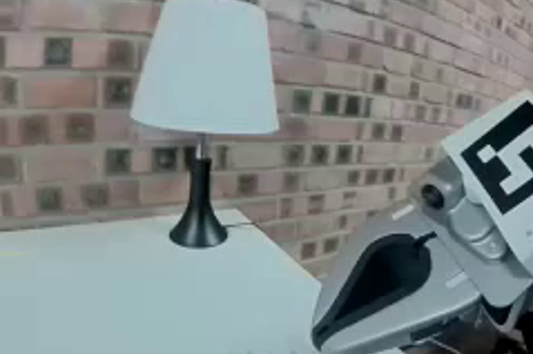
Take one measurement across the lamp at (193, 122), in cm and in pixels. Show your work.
Actual span: about 19.5 cm
Edge pixels: (132, 122), (277, 122)
Span in the image = 277 - 132 = 145 px
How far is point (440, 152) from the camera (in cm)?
97.8
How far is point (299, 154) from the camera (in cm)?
71.4
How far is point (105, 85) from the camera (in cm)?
48.2
